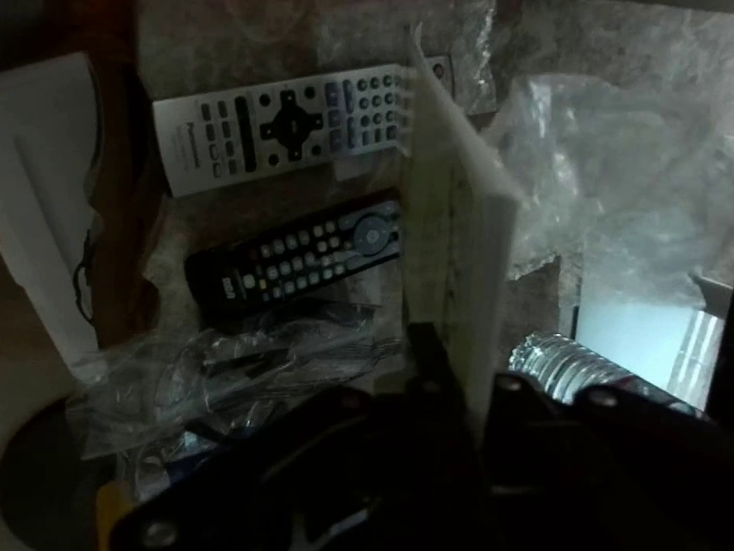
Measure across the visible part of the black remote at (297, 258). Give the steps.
True span: about 4.6 cm
Edge pixels: (286, 224), (309, 292)
Apparent span = sqrt((309 - 286)^2 + (292 - 224)^2) = 72 px
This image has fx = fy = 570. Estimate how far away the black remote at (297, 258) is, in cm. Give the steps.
Distance = focal length * true span / apparent span = 570 * 4.6 / 72 = 36.4 cm
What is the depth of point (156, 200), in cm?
34.2
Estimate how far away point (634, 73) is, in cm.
41.5
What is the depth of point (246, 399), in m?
0.373
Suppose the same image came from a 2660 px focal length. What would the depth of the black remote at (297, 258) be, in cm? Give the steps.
Distance = focal length * true span / apparent span = 2660 * 4.6 / 72 = 169.9 cm
